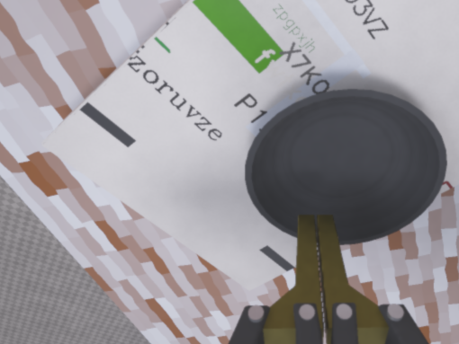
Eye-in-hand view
aligned with the book within 4 cm?
Answer:
No.
How far do the arm's fingertips sit from the bowl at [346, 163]? Answer in cm. Tell me briefly.
Answer:
I estimate 3.7 cm.
would 1.7 cm of forward travel leave the gripper short of the book
Answer:
Yes.
right shift needed to reach the spot at [24, 135]?
Answer:
No.
How far is it, along the gripper's heading, from the fingertips to the spot at [24, 135]? Answer in cm. Tell me briefly.
Answer:
About 7.2 cm along the axis.
